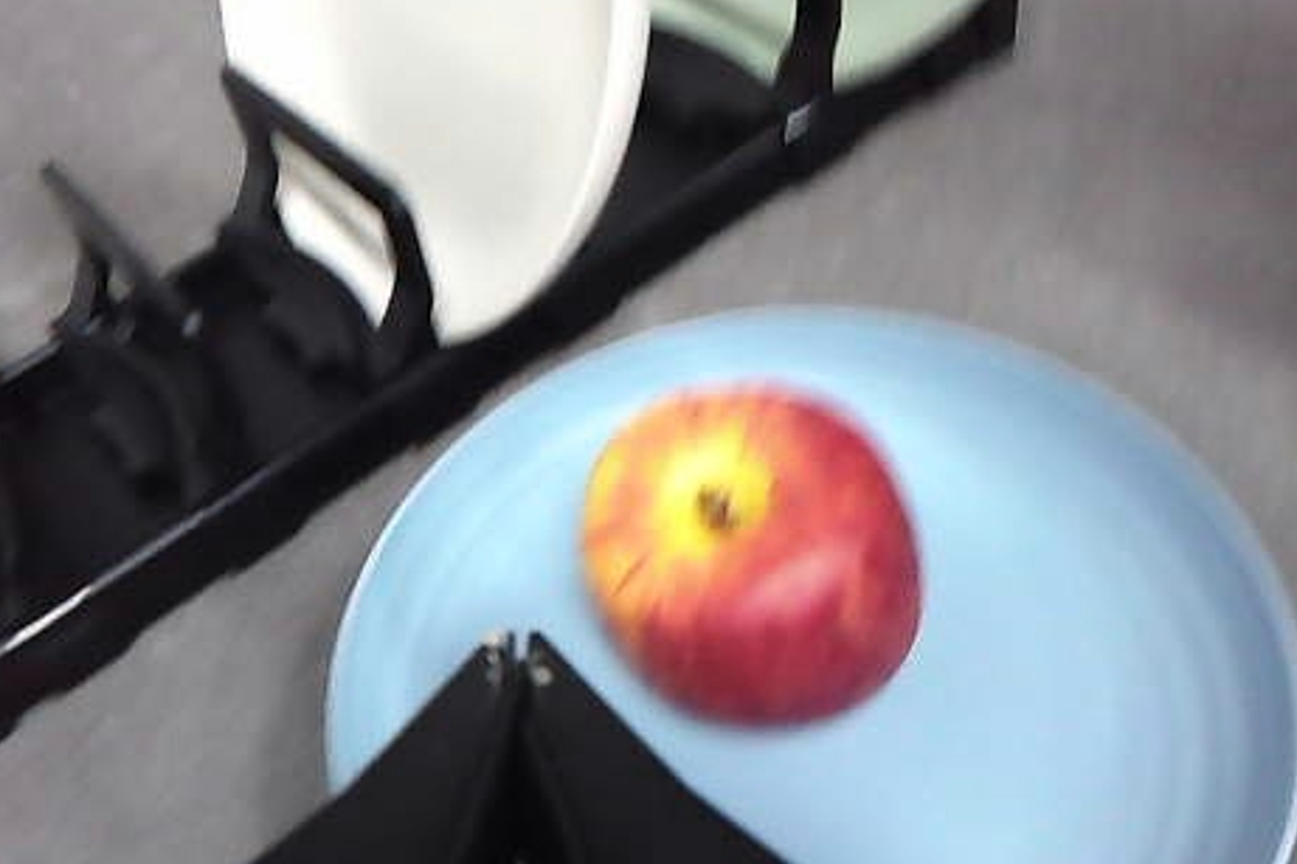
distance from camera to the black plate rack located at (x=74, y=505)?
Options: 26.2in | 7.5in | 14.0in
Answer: 14.0in
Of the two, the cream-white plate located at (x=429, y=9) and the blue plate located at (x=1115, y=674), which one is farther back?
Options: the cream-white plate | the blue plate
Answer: the cream-white plate
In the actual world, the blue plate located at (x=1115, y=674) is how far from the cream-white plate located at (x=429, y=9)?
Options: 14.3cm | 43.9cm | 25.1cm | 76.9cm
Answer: 25.1cm
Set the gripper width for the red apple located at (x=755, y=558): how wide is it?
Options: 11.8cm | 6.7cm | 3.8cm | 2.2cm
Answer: 6.7cm
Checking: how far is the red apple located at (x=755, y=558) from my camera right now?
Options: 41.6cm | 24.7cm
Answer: 24.7cm
